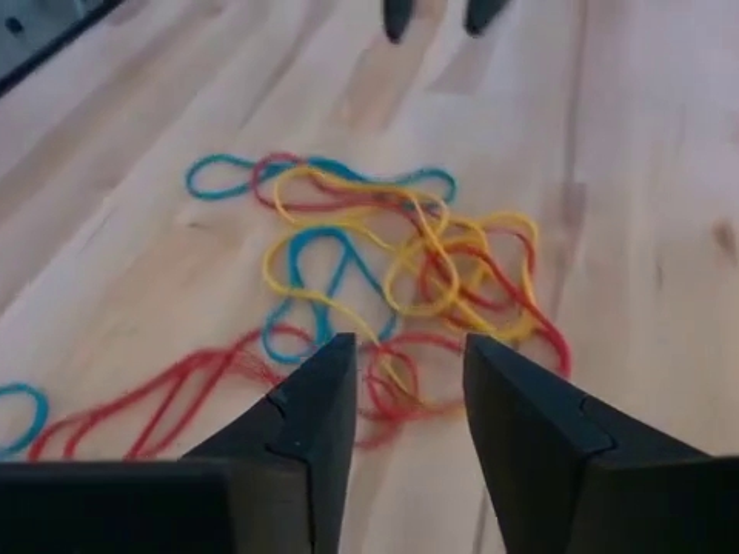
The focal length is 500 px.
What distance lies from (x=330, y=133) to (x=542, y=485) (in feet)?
0.827

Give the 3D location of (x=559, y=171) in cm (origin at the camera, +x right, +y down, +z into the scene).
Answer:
(9.8, -5.4, 25.7)

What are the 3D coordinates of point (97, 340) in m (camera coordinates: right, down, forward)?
(-0.116, 0.027, 0.214)

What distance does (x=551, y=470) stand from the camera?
68 millimetres

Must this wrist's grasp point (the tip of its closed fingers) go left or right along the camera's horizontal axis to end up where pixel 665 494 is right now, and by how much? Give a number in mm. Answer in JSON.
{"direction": "right", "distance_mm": 17}

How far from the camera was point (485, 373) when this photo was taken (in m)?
0.091

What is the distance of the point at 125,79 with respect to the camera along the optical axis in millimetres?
348

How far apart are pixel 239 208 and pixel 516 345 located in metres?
0.151

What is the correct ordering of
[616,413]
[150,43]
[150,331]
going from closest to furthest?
[616,413]
[150,331]
[150,43]

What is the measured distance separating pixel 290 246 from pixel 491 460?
16.5 centimetres

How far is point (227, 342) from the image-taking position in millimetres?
208

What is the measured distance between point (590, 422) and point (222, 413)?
0.152 meters

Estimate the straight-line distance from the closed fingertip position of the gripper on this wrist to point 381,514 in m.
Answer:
0.081

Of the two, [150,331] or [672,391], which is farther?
[150,331]

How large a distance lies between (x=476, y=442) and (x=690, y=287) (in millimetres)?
161

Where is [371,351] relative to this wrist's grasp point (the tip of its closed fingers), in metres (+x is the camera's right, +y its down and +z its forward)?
(-0.010, 0.011, 0.090)

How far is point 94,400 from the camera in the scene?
19.6 cm

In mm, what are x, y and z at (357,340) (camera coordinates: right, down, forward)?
(-5, 26, 203)

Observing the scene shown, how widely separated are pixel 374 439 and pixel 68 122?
287 millimetres

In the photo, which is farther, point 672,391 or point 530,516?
point 672,391

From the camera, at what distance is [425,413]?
183mm

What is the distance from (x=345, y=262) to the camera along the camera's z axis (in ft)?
0.752

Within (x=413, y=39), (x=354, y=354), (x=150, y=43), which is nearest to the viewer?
(x=354, y=354)

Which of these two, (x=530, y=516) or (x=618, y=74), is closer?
(x=530, y=516)

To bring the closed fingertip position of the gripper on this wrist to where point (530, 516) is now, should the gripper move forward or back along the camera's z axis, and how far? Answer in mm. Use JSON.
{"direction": "back", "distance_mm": 34}

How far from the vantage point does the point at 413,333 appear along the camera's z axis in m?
0.203

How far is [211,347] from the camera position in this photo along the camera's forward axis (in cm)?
20.7
